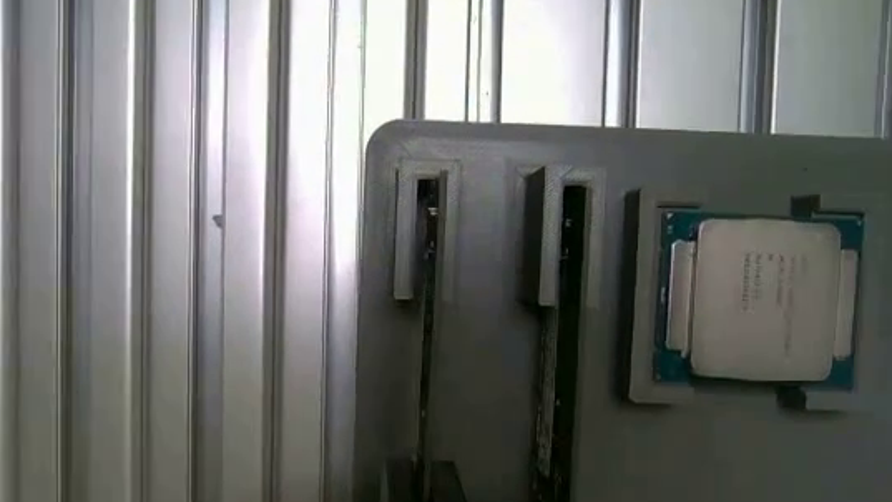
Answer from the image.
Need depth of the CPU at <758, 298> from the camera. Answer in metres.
0.17

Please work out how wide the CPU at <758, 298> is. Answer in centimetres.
5

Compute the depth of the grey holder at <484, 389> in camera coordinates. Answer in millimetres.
185

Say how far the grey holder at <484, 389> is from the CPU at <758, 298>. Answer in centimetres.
7

